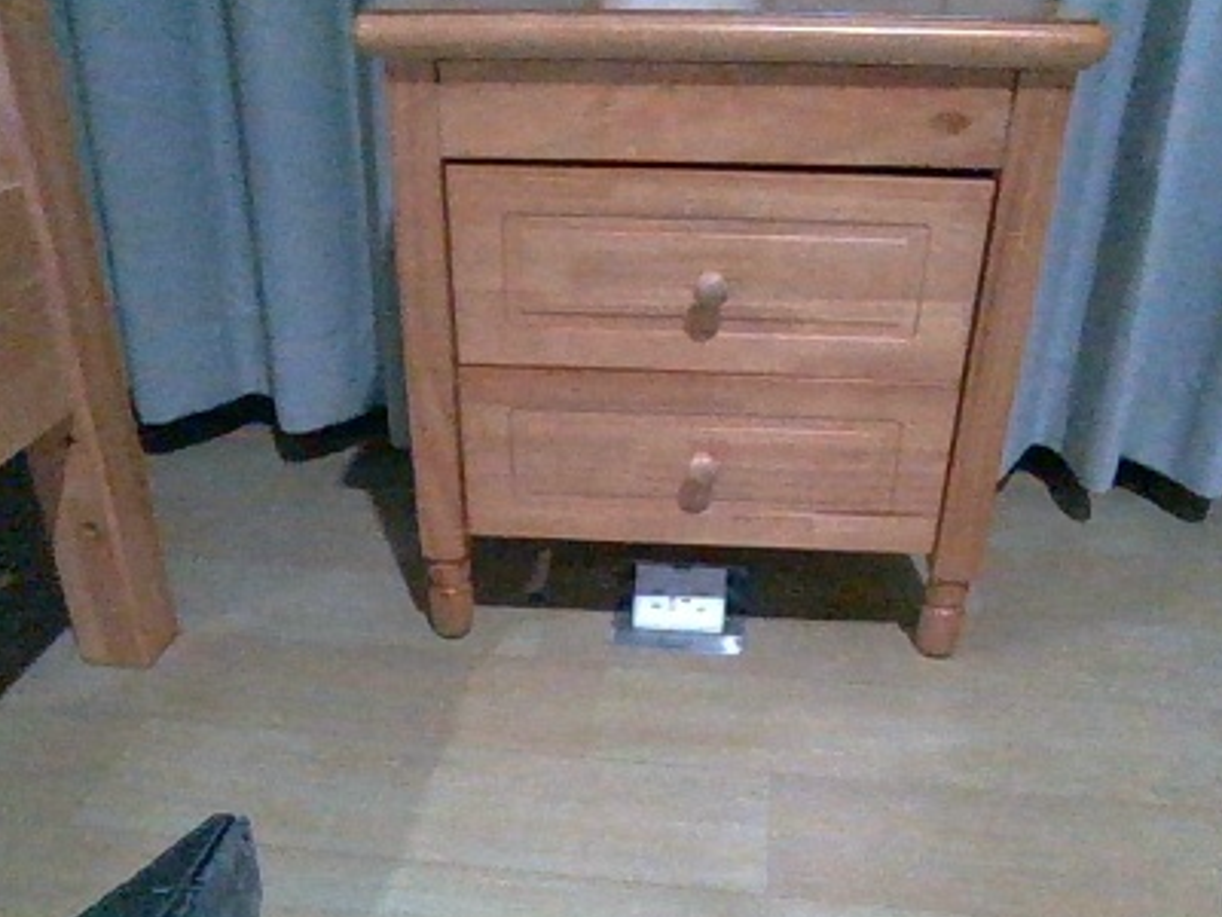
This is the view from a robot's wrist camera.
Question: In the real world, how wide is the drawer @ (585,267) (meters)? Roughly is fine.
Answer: Around 0.14 metres.

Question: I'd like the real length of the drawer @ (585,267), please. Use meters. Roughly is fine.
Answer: Around 0.37 metres.

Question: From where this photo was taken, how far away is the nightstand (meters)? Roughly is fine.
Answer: Around 0.84 metres.

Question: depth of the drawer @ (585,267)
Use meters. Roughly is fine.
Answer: Around 0.86 metres.

